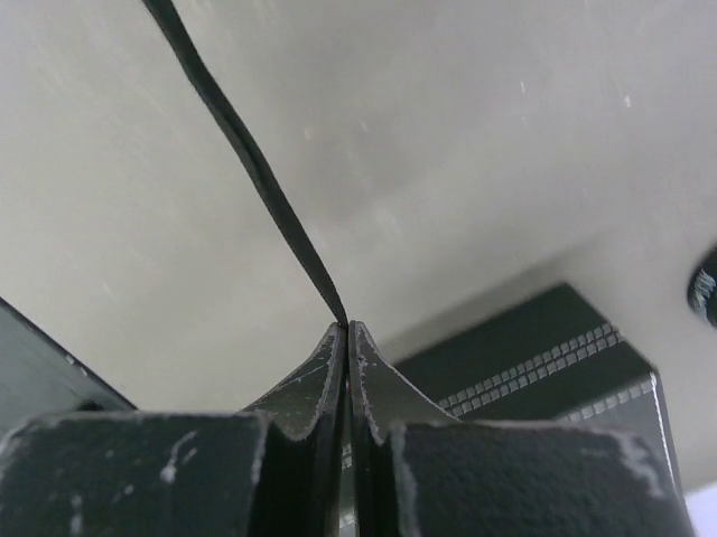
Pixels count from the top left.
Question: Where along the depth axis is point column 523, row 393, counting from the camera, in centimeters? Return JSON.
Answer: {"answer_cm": 20.1}

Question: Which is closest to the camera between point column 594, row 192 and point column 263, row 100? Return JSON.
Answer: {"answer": "point column 263, row 100"}

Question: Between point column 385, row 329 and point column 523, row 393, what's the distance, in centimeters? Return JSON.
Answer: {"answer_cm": 8.0}

